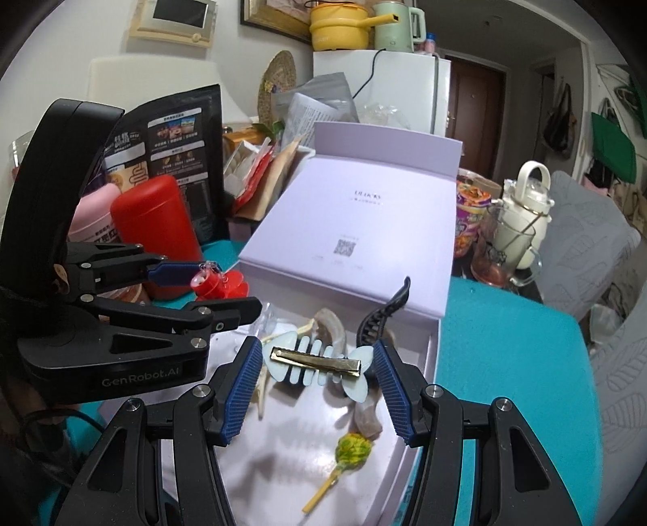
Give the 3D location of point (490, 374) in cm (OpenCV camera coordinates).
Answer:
(18.1, 10.4, 20.1)

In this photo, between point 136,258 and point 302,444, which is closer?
point 136,258

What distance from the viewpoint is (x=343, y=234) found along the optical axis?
0.26 meters

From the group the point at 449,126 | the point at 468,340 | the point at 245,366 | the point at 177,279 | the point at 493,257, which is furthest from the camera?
the point at 449,126

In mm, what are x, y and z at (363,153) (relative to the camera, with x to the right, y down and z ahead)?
(67, -183, 336)

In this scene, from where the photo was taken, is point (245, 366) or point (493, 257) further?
point (493, 257)

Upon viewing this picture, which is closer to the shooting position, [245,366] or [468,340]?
[245,366]

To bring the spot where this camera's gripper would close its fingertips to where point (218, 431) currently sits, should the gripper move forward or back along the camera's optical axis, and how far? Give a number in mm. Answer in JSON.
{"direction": "back", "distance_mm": 69}

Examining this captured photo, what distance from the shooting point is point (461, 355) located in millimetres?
225

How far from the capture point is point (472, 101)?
231.4 centimetres

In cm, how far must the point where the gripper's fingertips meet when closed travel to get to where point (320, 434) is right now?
10.6

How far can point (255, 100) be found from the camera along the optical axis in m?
0.61

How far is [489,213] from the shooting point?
285mm

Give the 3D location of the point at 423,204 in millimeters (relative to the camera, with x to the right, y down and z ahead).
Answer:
(127, -86, 273)

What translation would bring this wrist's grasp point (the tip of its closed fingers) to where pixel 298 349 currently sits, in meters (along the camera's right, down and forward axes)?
(-0.011, 0.000, -0.009)

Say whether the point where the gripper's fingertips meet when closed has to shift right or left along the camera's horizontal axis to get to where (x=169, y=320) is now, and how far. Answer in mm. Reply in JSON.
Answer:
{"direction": "left", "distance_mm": 68}

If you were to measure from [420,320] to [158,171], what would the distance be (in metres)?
0.39

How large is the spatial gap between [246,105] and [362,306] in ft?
2.26

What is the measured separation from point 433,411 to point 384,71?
0.96 m

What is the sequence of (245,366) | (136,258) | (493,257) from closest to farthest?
(245,366) < (136,258) < (493,257)

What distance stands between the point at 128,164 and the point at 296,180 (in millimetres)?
268

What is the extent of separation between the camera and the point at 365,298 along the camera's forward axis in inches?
8.80

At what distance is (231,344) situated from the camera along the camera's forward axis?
0.25 metres

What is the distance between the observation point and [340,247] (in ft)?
0.83

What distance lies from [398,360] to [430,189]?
266mm

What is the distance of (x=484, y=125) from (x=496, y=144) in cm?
31.8

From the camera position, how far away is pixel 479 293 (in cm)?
28.3
